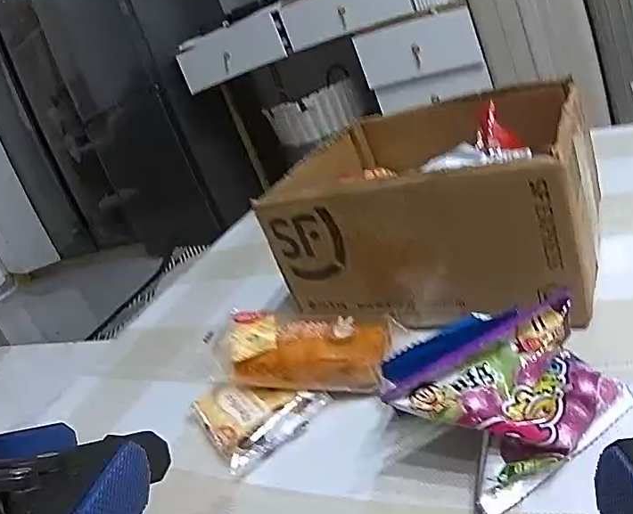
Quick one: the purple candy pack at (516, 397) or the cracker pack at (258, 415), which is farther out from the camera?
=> cracker pack
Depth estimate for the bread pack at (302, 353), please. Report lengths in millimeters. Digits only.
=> 338
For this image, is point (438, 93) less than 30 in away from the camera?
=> No
